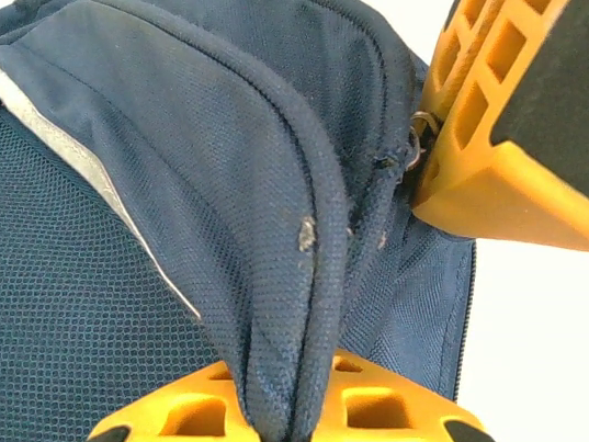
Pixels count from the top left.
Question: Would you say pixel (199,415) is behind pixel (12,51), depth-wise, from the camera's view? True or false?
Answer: False

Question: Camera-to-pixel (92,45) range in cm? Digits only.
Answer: 14.5

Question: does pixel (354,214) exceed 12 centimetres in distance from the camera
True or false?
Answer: False

